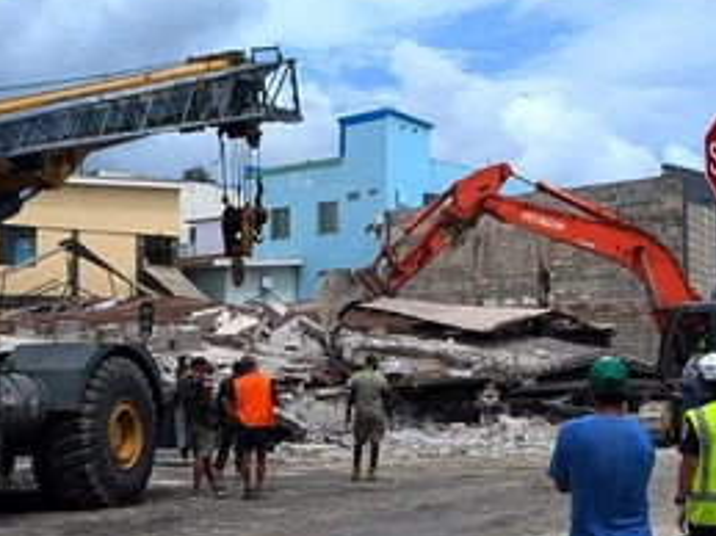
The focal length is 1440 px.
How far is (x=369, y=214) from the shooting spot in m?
50.4

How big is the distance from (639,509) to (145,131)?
8819mm

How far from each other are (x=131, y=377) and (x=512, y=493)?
452 centimetres

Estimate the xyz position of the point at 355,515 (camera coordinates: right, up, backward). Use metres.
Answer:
(-0.02, -2.40, -14.17)

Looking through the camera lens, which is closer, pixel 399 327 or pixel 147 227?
pixel 399 327

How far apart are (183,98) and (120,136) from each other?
2.42ft

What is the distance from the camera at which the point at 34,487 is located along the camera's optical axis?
16785mm

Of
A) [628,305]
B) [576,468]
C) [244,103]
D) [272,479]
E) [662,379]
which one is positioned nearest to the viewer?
[576,468]

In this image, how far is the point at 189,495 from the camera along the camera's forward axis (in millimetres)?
16322

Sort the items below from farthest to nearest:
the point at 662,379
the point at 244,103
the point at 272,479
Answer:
the point at 662,379 > the point at 272,479 > the point at 244,103

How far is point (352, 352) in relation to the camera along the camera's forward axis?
26.0 metres

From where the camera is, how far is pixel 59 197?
1864 inches

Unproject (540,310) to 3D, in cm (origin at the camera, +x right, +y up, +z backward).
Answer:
(363, -84, -2864)

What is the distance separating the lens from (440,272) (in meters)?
41.8

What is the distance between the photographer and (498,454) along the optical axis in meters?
22.2

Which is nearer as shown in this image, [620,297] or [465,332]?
[465,332]

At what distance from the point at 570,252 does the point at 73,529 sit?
26840 mm

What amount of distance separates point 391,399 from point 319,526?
12.1 meters

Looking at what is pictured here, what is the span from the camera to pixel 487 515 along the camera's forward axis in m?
14.3

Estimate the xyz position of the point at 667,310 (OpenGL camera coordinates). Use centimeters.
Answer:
(510, -70, -2371)

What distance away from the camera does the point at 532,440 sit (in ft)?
78.6

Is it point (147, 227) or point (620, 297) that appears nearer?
point (620, 297)

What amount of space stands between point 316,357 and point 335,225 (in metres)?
26.0
